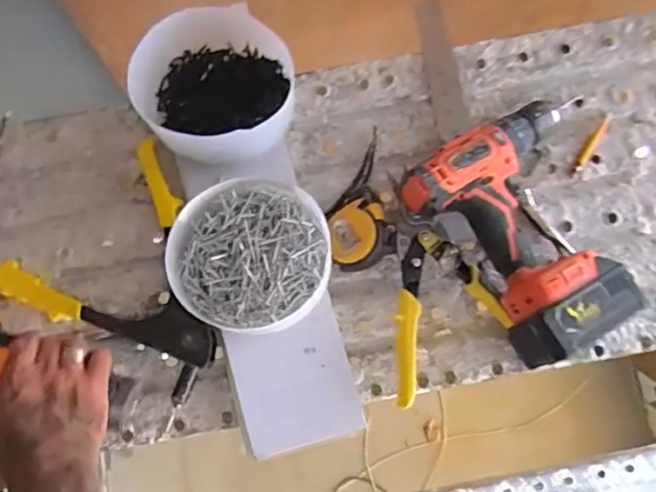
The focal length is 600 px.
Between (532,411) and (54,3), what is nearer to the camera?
(54,3)

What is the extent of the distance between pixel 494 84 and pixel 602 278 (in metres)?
0.261

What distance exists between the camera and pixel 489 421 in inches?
88.83

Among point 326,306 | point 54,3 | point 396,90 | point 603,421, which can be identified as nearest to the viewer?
point 326,306

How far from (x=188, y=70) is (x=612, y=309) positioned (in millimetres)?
486

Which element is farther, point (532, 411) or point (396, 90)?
point (532, 411)

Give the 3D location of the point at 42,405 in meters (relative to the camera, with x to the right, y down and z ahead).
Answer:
(-0.230, 0.128, 0.478)

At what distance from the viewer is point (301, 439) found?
23.23 inches

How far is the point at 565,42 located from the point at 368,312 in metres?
0.386

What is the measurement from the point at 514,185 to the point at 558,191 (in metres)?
0.050

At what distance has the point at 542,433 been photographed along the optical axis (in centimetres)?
220.9

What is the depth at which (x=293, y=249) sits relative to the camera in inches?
22.75

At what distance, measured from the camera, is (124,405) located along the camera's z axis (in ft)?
1.743

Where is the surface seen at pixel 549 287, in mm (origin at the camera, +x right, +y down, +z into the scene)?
(203, 38, 545)

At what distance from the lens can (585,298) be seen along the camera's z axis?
541 millimetres

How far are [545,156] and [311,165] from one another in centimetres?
26.2

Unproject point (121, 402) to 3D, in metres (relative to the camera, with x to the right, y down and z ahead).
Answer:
(-0.184, 0.139, 0.529)

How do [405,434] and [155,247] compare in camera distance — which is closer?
[155,247]

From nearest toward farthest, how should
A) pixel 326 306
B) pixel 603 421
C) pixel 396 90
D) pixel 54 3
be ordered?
pixel 326 306 < pixel 396 90 < pixel 54 3 < pixel 603 421

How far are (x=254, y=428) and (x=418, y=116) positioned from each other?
0.385m

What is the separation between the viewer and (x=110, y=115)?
66.8 cm

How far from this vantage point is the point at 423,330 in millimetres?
634

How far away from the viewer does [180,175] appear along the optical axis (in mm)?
648
